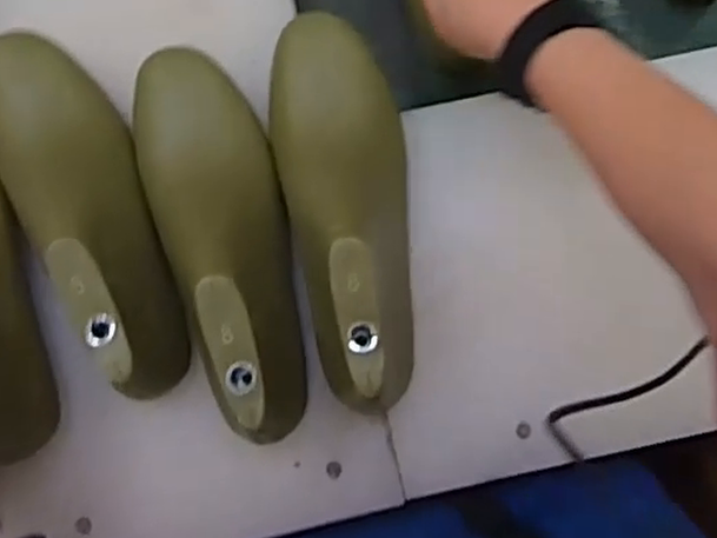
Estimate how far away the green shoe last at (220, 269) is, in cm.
49.9
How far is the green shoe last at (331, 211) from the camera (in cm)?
49.9
